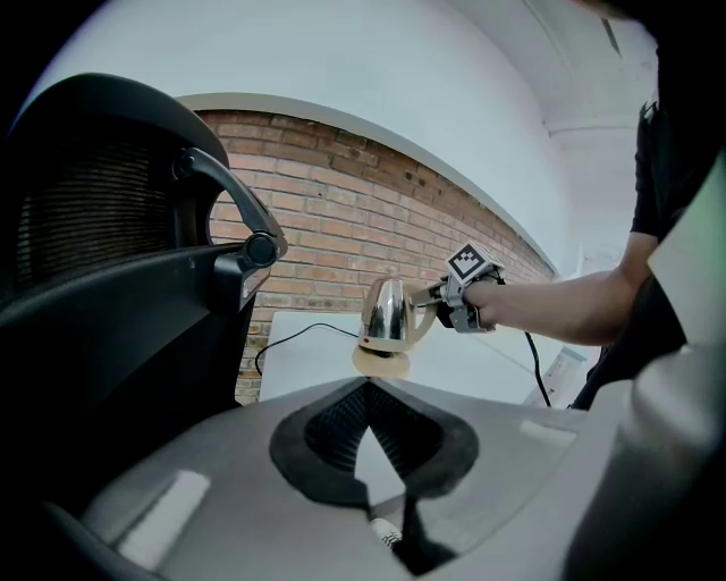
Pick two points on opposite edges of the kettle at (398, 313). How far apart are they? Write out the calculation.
Actual size ~ 16.5 cm
Endpoints: (390, 351), (406, 282)
Apparent size = sqrt((406 - 390)**2 + (351 - 282)**2) = 71 px
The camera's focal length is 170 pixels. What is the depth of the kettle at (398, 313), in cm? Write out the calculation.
Distance from the camera = focal length * actual size / apparent size = 170 * 16.5 / 71 = 39.5 cm
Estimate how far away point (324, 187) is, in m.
0.548
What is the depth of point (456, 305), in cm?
28.8
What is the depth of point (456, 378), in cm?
40.9
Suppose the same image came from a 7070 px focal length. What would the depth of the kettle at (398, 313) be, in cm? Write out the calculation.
Distance from the camera = focal length * actual size / apparent size = 7070 * 16.5 / 71 = 1643.0 cm
